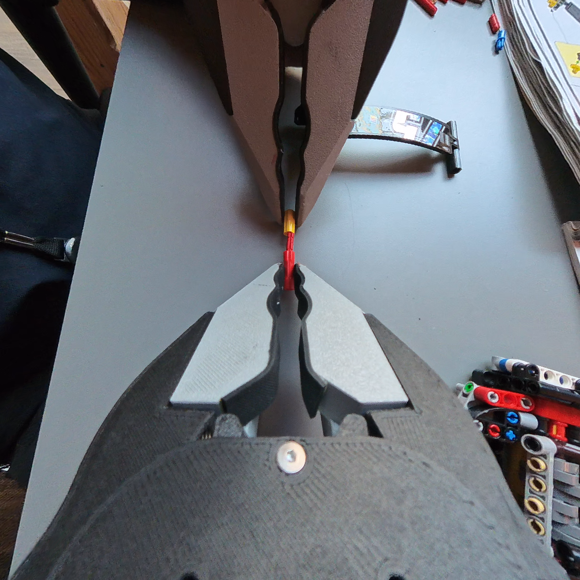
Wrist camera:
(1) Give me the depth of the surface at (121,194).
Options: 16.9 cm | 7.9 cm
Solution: 16.9 cm
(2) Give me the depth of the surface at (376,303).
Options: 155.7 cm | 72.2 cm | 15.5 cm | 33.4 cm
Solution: 15.5 cm
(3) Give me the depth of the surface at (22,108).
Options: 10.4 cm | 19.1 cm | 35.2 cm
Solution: 19.1 cm
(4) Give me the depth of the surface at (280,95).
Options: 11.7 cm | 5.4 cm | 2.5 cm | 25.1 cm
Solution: 11.7 cm
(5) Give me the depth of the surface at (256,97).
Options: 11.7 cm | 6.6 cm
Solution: 11.7 cm
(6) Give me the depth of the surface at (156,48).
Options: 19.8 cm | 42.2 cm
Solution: 19.8 cm
